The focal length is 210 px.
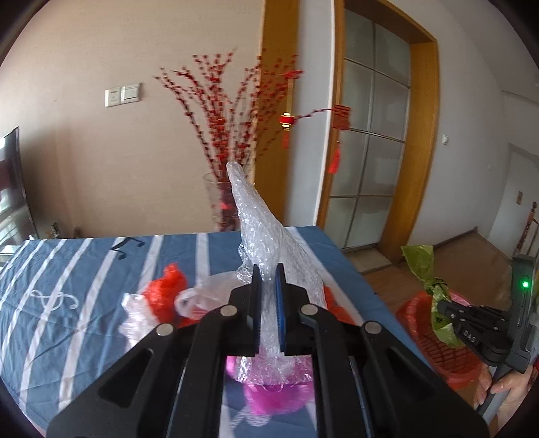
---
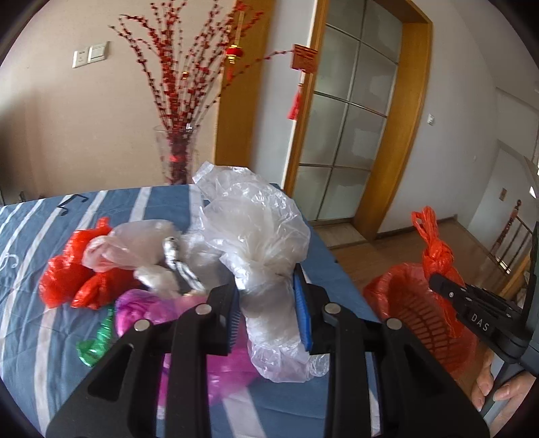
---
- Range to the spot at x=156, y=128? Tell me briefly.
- Roughly 46.1 centimetres from the viewpoint.
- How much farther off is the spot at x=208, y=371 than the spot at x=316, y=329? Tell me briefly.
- Just about 8.3 centimetres.
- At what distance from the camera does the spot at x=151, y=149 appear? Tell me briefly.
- About 73.9 centimetres from the camera.
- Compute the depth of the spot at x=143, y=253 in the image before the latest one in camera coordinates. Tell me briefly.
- Estimated at 45.6 centimetres.
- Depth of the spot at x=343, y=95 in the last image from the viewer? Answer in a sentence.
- The camera is 115.7 centimetres from the spot at x=343, y=95 in the last image.
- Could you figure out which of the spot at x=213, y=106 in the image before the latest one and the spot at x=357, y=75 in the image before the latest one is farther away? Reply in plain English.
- The spot at x=357, y=75 in the image before the latest one, I'd say.
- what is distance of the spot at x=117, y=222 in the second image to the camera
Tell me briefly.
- Roughly 33.4 centimetres.
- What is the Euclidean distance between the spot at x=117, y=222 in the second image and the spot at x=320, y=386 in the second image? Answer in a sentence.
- It's about 43.3 centimetres.
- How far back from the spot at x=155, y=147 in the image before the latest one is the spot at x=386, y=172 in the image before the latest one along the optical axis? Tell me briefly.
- by 73.8 centimetres
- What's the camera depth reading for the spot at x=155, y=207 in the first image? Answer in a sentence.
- It's roughly 87.2 centimetres from the lens.
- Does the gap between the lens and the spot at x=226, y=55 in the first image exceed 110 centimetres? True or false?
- false
